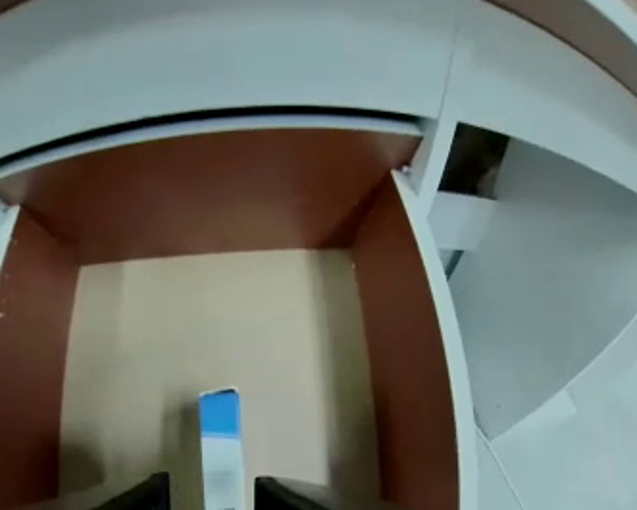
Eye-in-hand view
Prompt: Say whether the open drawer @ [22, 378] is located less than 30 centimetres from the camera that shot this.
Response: Yes.

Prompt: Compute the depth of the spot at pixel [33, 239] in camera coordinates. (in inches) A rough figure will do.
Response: Approximately 6 inches.

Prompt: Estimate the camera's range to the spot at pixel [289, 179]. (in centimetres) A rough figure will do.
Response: That's 20 centimetres.

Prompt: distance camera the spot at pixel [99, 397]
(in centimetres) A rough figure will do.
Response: Around 18 centimetres.

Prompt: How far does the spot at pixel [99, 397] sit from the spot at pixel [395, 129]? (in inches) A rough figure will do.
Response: I'd say 12 inches.

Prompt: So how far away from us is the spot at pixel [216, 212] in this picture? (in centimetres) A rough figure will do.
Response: 21 centimetres, roughly.

